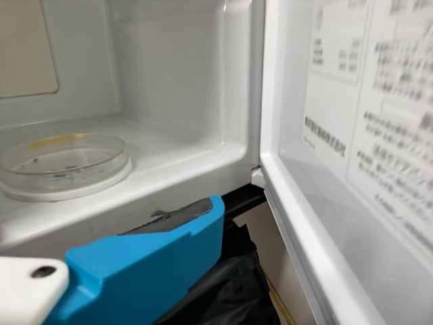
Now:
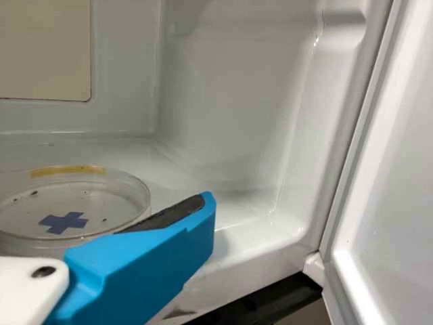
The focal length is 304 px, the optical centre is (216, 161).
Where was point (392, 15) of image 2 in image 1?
out of view
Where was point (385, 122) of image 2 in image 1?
[277, 55]
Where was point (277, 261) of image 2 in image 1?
[228, 174]
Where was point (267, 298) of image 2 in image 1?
[226, 204]
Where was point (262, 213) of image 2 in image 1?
[213, 147]
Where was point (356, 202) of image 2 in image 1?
[272, 118]
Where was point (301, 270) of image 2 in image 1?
[250, 182]
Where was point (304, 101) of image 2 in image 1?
[226, 53]
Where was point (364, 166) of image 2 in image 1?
[271, 90]
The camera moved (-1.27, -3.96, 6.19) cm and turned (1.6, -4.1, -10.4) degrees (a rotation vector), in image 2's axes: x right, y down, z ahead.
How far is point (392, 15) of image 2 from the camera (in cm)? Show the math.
In image 1: out of view, so can't triangulate
Estimated depth ≈ 14.3 cm
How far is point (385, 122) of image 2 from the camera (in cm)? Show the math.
In image 1: (277, 55)
Lens distortion: small
Without the rotation = (277, 55) rotated by (-1.6, 4.1, 10.4) degrees = (317, 77)
Shift in x = 317 - 385 = -68 px
Pixels from centre = 317 - 216 = 101 px
Depth = (focal length × move right - pixels from centre × move ahead) / shift = (304 × (-1.27) - 101 × 6.19) / (-68) = (-386.08 - 625.19) / (-68) = -1011.27 / (-68) = 14.9 cm
